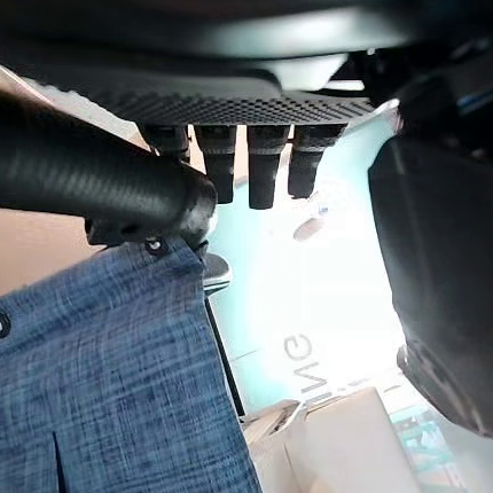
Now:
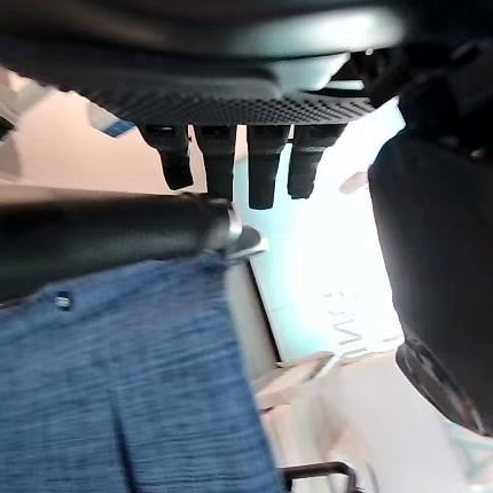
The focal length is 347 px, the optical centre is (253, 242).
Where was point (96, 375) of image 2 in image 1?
[35, 413]
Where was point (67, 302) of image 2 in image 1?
[1, 326]
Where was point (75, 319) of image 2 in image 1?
[11, 347]
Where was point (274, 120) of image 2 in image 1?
on the gripper
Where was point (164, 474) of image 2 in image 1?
out of view
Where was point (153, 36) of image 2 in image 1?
on the gripper
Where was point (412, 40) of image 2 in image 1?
on the gripper
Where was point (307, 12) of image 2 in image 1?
on the gripper
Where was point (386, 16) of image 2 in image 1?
on the gripper
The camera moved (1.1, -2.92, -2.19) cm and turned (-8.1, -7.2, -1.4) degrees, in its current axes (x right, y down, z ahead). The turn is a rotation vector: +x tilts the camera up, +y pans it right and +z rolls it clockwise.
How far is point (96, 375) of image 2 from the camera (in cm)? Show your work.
Match in image 1: (35, 413)
Lens distortion: small
Without the rotation = (35, 413) rotated by (8.1, 7.2, 1.4) degrees = (98, 343)
Parallax in y = 343 - 375 = -32 px
Pixels from centre = 343 - 242 = 101 px
Depth = (focal length * move down - pixels from centre * move ahead) / parallax = (347 * (-2.92) - 101 * (-2.19)) / (-32) = (-1013.24 - (-221.19)) / (-32) = -792.05 / (-32) = 24.8 cm
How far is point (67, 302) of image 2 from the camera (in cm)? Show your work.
Match in image 1: (1, 326)
Lens distortion: small
Without the rotation = (1, 326) rotated by (8.1, 7.2, 1.4) degrees = (66, 266)
Parallax in y = 266 - 302 = -36 px
Pixels from centre = 266 - 242 = 24 px
Depth = (focal length * move down - pixels from centre * move ahead) / parallax = (347 * (-2.92) - 24 * (-2.19)) / (-36) = (-1013.24 - (-52.56)) / (-36) = -960.68 / (-36) = 26.7 cm
